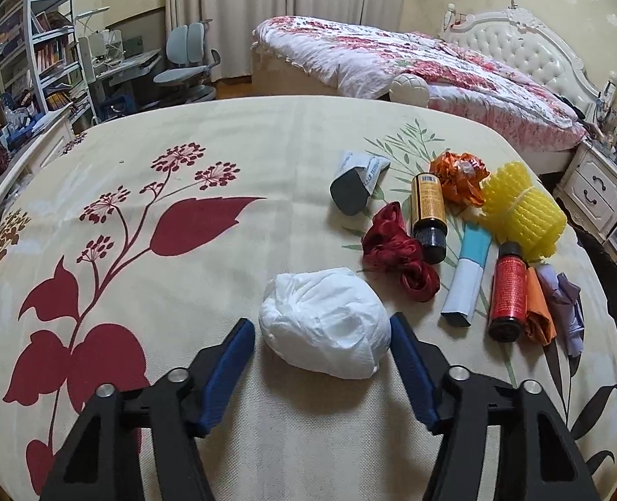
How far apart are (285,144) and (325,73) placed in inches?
22.41

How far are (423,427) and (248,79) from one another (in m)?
3.00

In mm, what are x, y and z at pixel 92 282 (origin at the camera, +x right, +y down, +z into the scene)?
(-151, 22, 142)

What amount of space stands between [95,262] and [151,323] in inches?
3.15

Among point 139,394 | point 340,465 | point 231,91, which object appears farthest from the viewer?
point 231,91

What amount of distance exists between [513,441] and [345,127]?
0.30m

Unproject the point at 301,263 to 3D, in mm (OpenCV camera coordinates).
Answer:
(-4, 8, 157)

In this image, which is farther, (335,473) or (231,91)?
(231,91)

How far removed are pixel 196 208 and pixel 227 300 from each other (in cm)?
8.3

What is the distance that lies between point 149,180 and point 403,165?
9.35 inches

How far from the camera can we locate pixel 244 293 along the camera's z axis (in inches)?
5.66

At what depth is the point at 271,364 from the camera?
0.390 ft

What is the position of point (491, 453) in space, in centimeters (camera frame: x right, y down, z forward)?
(9.2, 10.4, 8.3)

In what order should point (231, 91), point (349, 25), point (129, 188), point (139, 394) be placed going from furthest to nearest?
point (231, 91), point (349, 25), point (129, 188), point (139, 394)

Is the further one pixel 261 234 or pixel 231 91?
pixel 231 91

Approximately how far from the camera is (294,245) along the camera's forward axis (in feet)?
0.55

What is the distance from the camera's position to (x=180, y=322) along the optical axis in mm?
131

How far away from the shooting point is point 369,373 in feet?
0.33

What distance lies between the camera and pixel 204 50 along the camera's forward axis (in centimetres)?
175.3

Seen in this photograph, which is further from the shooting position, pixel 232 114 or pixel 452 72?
pixel 452 72

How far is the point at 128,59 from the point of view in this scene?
140.8 centimetres

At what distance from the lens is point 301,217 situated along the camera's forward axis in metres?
0.18

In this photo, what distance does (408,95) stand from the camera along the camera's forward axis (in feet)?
1.62
